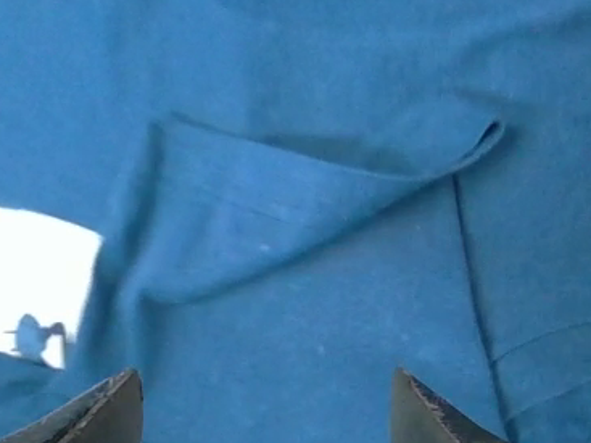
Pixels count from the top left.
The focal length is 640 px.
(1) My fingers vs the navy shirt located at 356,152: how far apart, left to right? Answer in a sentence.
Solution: Centering the tool tip on the navy shirt located at 356,152 calls for a sideways translation of 31 mm to the right.
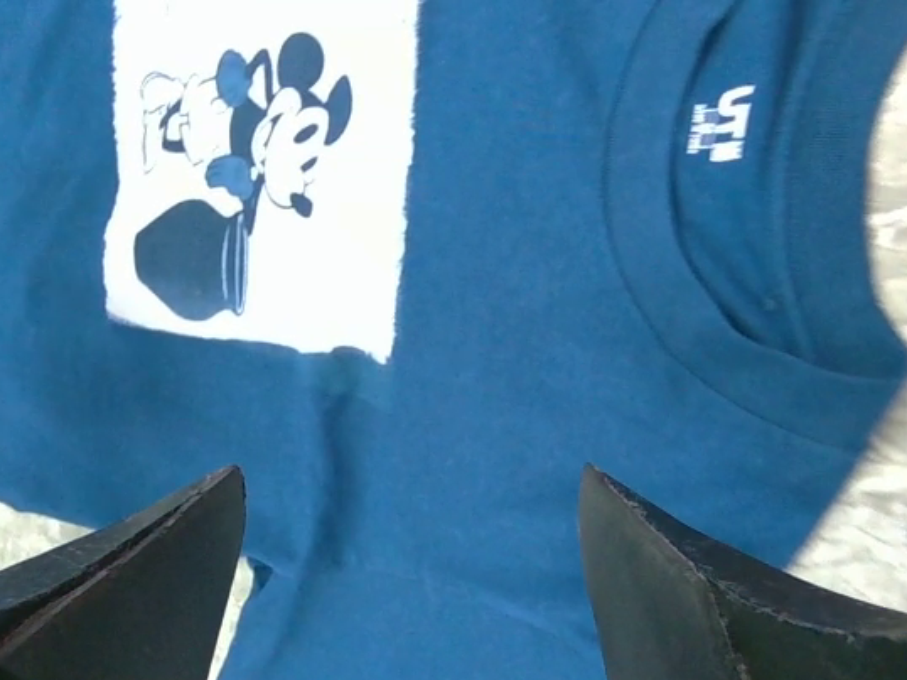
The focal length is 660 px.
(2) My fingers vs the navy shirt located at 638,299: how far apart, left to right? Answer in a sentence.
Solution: Centering the tool tip on the navy shirt located at 638,299 calls for a sideways translation of 75 mm to the right.
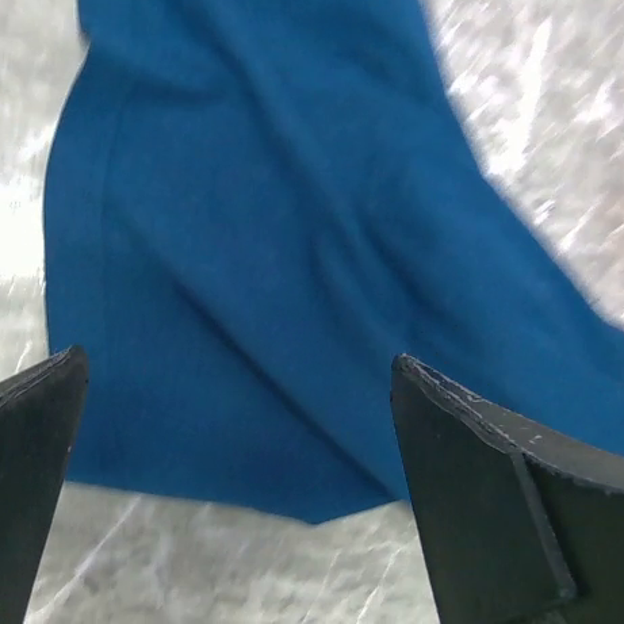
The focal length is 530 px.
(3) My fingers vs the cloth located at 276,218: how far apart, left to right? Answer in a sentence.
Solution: Centering the tool tip on the cloth located at 276,218 calls for a sideways translation of 14 mm to the right.
